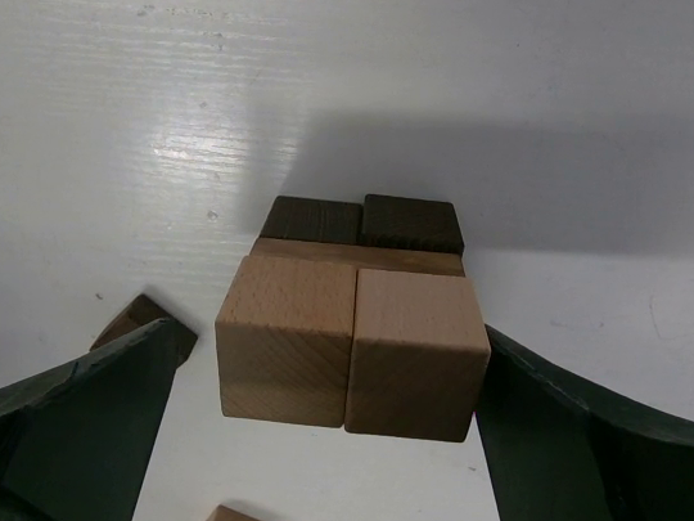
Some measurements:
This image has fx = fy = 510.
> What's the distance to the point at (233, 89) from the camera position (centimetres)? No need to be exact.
16 cm.
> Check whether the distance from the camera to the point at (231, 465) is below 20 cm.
No.
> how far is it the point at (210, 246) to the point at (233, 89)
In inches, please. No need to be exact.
2 in.
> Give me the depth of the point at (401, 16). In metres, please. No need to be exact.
0.14 m.
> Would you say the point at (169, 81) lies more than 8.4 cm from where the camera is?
Yes.
